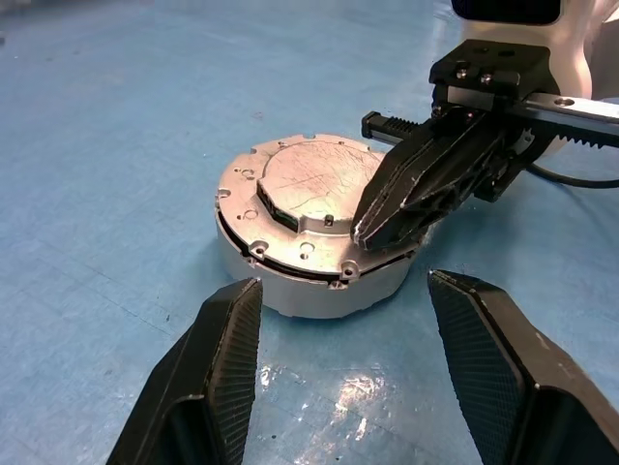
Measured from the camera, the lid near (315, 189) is 161 millimetres away.
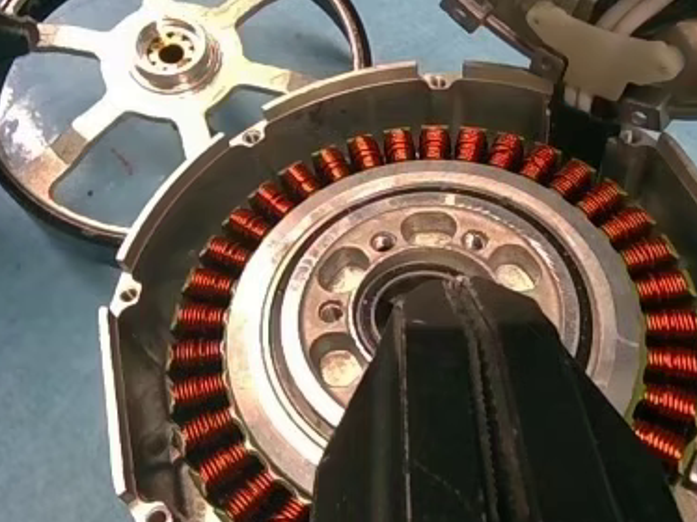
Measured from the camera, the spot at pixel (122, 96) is 159 millimetres away.
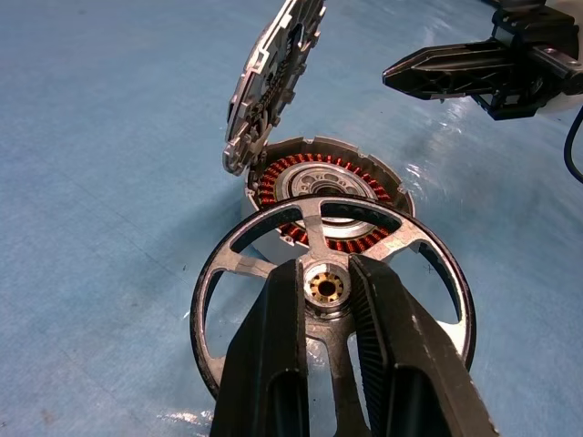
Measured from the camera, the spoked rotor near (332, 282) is 99 millimetres away.
